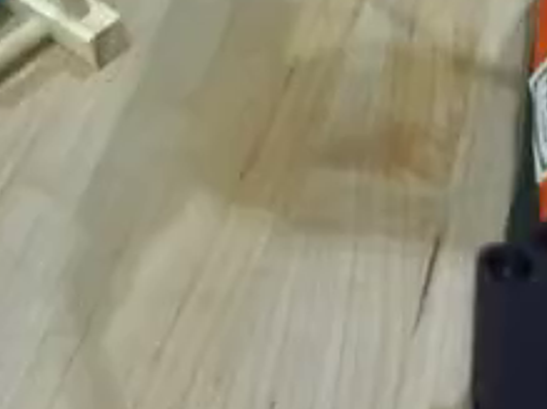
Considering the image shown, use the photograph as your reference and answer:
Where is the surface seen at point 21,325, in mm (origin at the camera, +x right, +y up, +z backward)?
(-69, -34, -280)

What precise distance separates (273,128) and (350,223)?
0.046 m

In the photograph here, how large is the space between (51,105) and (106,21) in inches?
1.33

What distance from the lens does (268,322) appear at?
0.269 meters

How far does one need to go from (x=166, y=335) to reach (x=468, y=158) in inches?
4.21

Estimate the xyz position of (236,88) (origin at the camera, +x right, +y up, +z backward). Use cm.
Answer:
(-1.2, 4.0, -31.8)

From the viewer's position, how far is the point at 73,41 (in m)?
0.326

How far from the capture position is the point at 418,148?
294mm

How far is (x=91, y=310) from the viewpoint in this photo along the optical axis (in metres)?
0.280

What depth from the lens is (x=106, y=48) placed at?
327 millimetres

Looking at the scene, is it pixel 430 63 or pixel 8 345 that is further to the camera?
pixel 430 63

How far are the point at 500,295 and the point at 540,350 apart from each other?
13 millimetres

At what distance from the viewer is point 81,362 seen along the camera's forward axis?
10.66 inches

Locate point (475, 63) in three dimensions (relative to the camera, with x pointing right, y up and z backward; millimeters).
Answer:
(71, 49, -311)

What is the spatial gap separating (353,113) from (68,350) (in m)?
0.113

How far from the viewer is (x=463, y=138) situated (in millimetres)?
295

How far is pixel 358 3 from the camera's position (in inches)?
13.08

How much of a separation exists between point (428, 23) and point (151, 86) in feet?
0.326

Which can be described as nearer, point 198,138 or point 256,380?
point 256,380

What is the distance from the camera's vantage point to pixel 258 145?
0.996 ft
